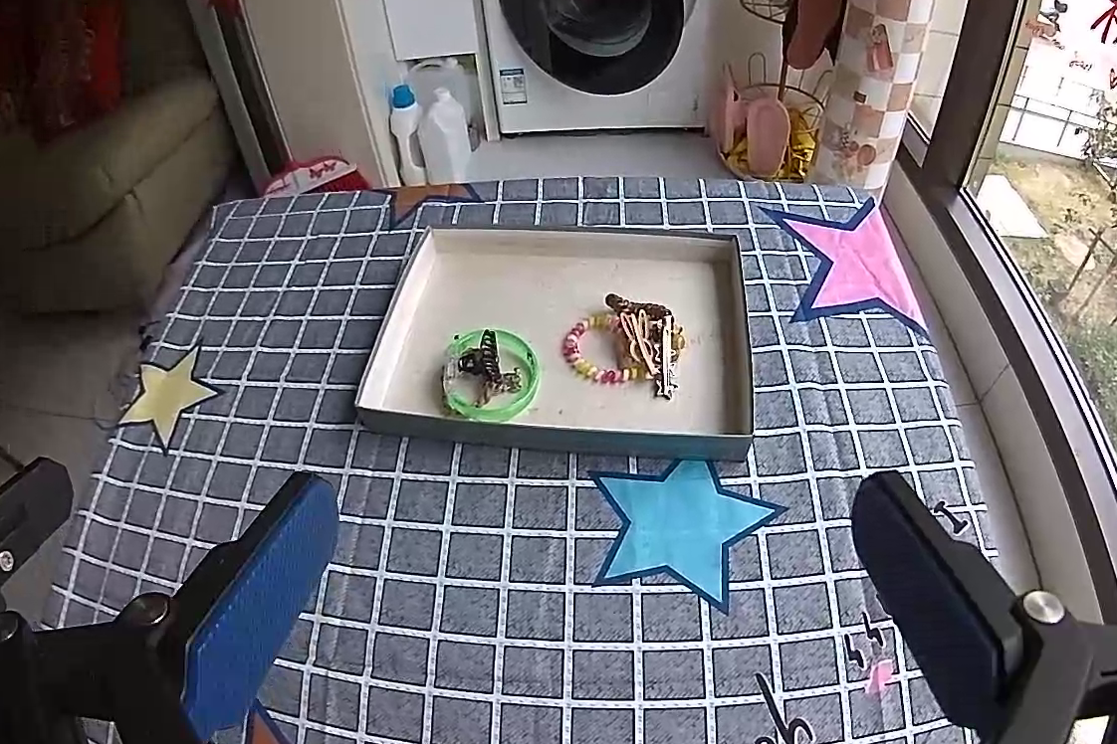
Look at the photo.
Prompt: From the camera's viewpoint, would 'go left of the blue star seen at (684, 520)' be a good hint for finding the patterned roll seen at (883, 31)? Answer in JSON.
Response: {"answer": "no"}

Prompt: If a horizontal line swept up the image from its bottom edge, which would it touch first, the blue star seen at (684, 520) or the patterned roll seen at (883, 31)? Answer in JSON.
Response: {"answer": "the blue star"}

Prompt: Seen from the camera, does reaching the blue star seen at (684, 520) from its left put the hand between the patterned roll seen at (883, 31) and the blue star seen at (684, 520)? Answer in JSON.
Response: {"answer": "no"}

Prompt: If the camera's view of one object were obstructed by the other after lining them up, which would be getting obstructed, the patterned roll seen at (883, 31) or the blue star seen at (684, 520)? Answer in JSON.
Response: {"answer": "the patterned roll"}

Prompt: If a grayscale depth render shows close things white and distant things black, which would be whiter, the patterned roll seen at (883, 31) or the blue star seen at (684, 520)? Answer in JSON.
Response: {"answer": "the blue star"}

